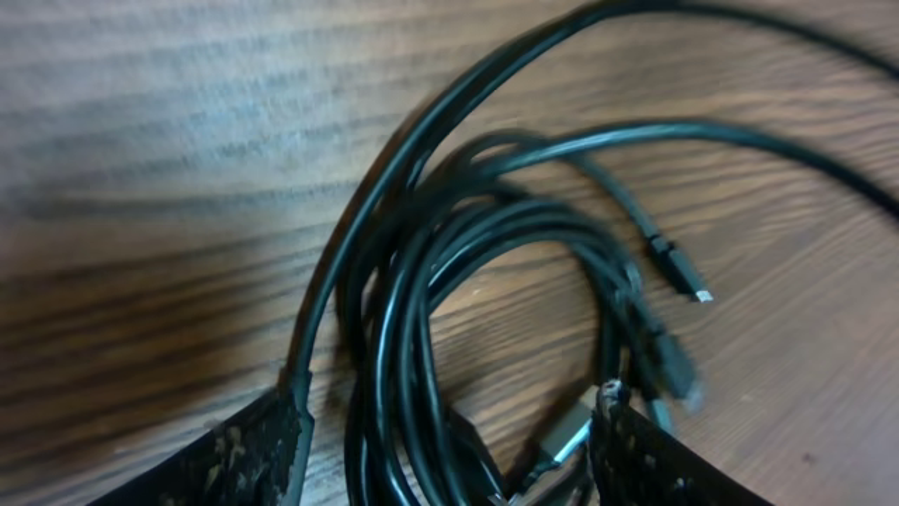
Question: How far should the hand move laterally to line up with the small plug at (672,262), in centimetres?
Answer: Right: 8.6 cm.

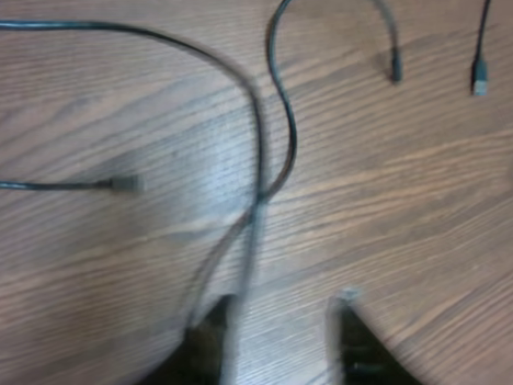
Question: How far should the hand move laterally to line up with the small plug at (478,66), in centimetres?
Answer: Right: 21.7 cm.

